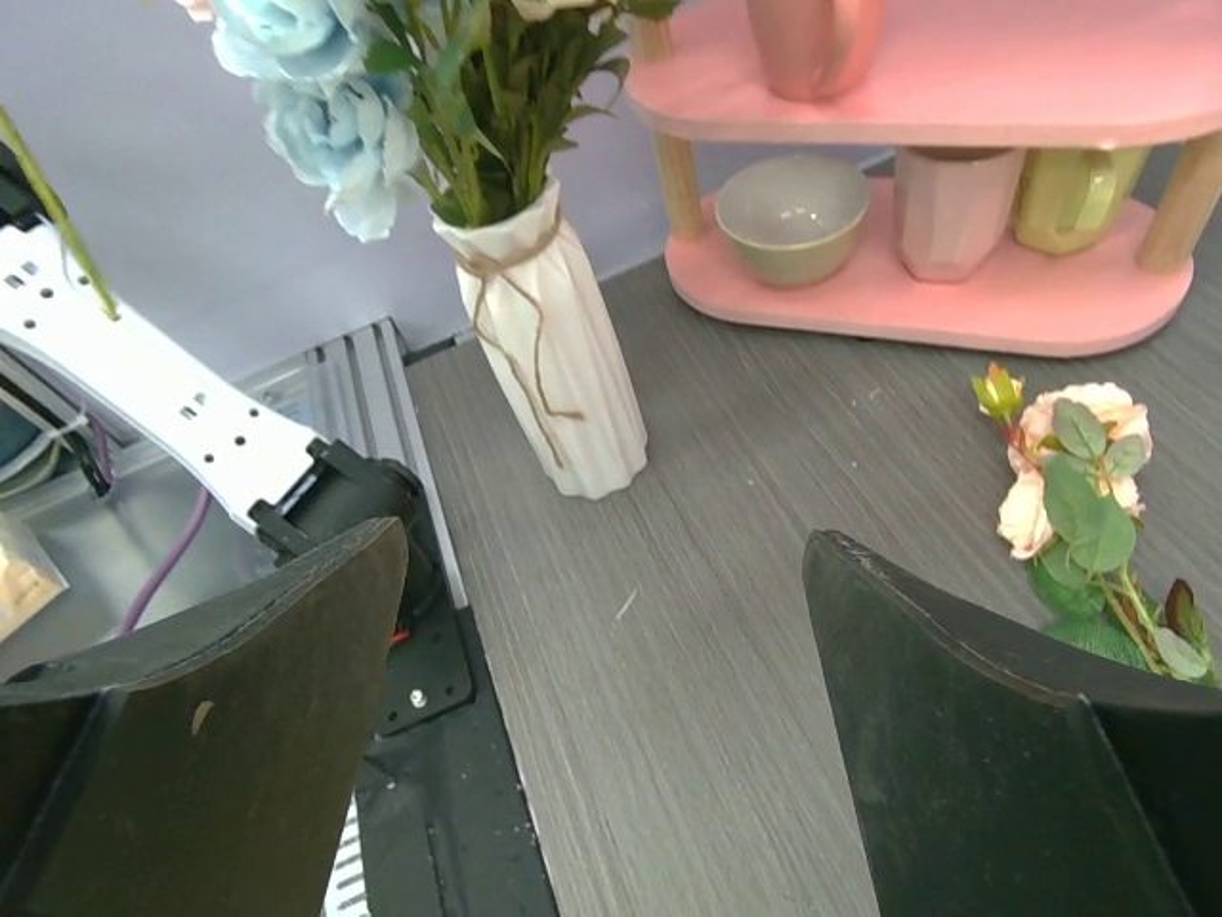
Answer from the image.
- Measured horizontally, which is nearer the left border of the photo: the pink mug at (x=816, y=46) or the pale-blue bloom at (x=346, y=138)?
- the pale-blue bloom
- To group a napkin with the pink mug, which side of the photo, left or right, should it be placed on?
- right
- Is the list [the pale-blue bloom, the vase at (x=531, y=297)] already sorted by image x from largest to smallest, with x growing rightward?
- no
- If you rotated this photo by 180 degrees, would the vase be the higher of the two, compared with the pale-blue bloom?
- yes
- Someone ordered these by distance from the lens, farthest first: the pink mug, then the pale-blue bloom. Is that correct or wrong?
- correct
